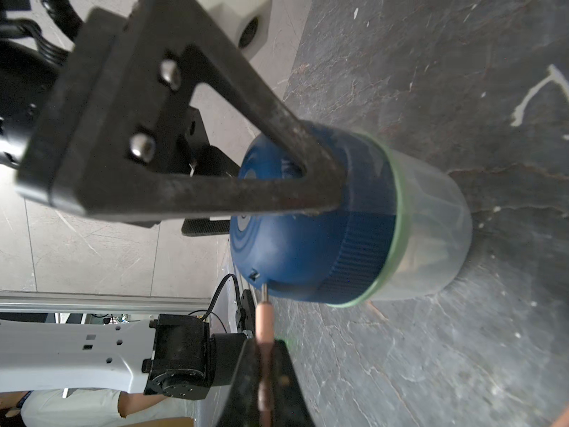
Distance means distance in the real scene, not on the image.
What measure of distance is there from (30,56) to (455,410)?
0.26 m

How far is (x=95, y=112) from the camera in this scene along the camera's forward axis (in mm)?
62

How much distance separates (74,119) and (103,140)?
0.033 ft

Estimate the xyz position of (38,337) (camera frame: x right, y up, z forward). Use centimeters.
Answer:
(-27.6, -13.0, 25.0)

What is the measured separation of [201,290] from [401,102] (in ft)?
2.17

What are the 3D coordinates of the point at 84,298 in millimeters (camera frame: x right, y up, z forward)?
(-512, -202, 577)

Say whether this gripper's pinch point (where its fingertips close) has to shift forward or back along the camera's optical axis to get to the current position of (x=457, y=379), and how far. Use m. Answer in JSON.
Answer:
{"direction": "forward", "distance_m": 0.033}

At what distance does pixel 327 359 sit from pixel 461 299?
129 mm

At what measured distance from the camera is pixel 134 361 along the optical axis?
277 mm

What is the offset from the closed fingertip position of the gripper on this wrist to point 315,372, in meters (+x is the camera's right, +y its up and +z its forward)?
(0.035, -0.089, 0.134)

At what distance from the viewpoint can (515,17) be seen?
0.13 m

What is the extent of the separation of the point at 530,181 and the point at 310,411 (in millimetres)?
235

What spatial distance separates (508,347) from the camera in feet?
0.37

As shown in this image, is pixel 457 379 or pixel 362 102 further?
pixel 362 102

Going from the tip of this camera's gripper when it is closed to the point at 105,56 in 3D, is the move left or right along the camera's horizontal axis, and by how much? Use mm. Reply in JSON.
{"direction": "left", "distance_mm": 47}

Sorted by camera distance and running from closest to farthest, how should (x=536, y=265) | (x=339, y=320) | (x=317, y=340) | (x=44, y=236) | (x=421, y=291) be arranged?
1. (x=536, y=265)
2. (x=421, y=291)
3. (x=339, y=320)
4. (x=317, y=340)
5. (x=44, y=236)

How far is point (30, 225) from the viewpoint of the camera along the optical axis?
18.46 inches

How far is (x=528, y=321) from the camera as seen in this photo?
0.356ft

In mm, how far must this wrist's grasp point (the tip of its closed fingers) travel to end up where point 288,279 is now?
27

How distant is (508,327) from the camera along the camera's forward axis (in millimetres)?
114

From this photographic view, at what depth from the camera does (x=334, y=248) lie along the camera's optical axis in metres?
0.09

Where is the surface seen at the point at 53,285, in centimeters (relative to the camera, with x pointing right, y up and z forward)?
(-56.4, -16.5, 54.4)

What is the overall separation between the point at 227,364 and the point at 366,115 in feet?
1.14

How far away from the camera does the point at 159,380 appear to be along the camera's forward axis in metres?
0.28

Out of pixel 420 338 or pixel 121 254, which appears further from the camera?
pixel 121 254

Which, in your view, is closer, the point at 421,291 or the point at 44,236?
the point at 421,291

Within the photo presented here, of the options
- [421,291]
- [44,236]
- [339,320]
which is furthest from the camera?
[44,236]
